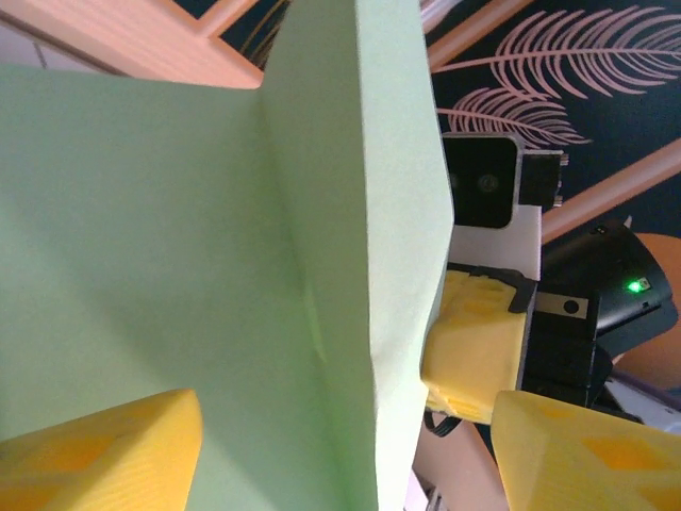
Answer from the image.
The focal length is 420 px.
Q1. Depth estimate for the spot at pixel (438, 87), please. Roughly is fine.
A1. 74 cm

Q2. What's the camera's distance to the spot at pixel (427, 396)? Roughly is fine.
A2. 14 cm

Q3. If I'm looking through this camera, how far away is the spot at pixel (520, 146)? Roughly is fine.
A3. 18 cm

